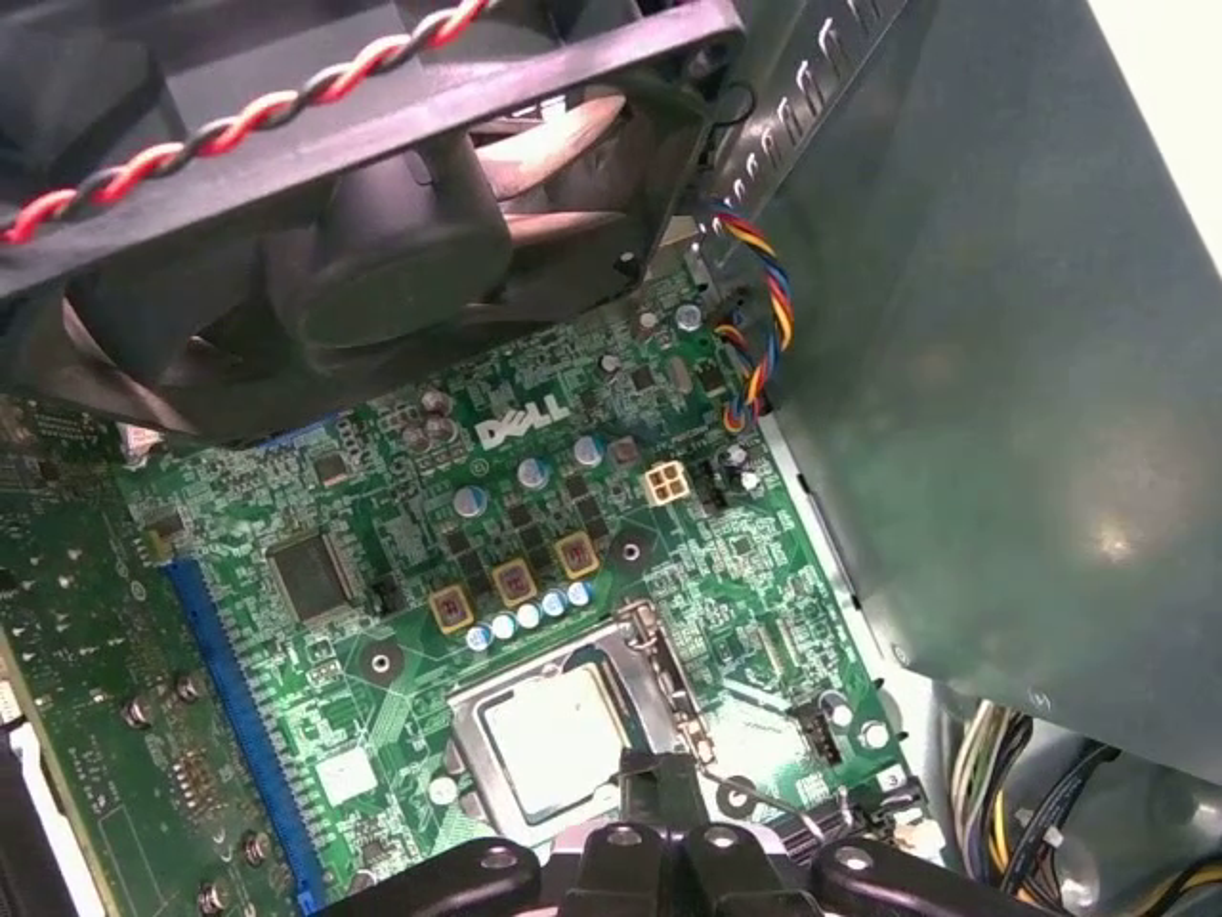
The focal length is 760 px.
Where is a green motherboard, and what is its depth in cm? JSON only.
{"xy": [516, 572], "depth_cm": 20.6}
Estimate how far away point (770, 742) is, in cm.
21.5
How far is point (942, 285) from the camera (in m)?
0.13
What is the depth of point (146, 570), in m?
0.18
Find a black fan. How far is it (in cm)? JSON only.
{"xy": [388, 237], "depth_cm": 10.2}
